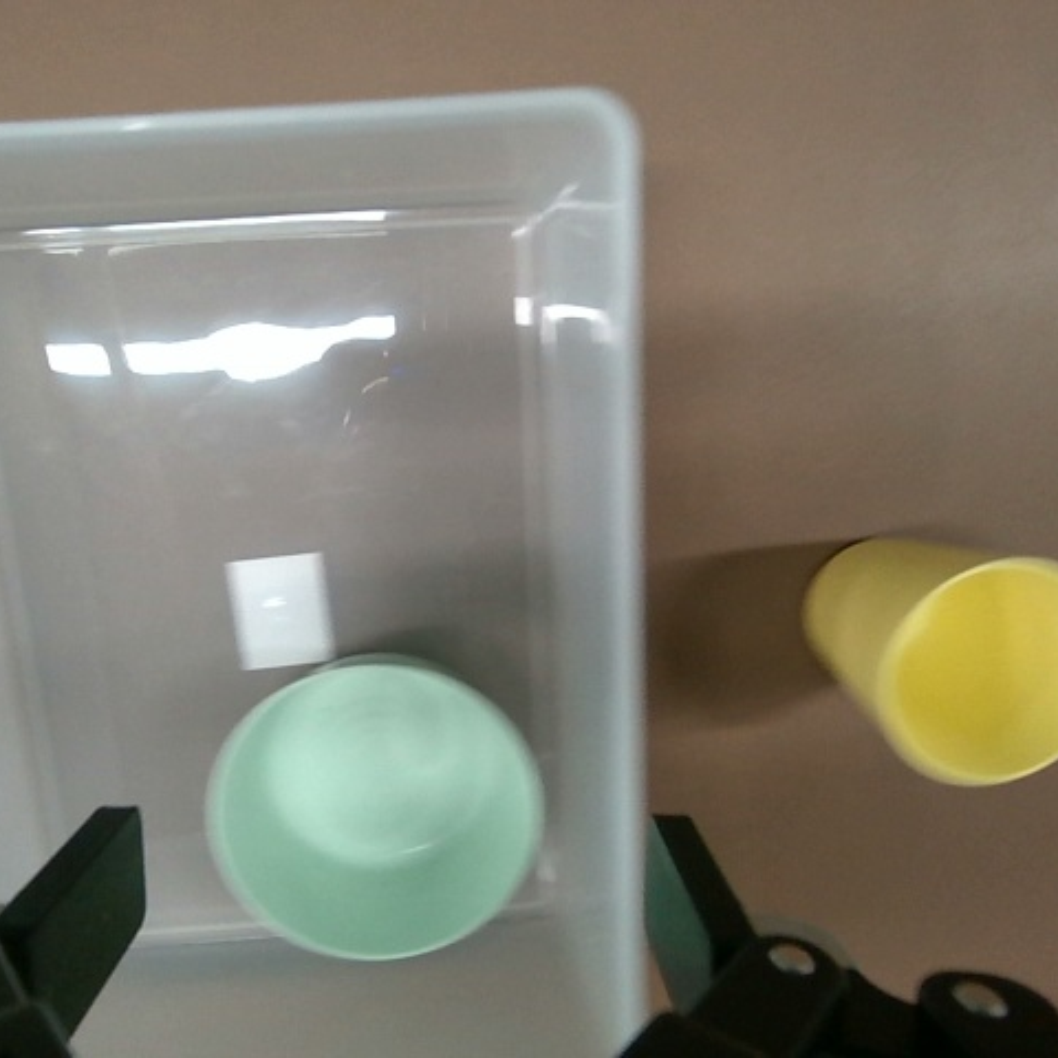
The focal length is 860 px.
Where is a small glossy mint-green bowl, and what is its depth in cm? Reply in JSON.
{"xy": [375, 807], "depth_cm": 36.6}
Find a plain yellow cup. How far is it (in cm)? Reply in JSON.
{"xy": [975, 660], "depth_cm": 33.2}
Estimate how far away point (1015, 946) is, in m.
0.393
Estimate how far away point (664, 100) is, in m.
0.313
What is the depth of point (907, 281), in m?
0.329
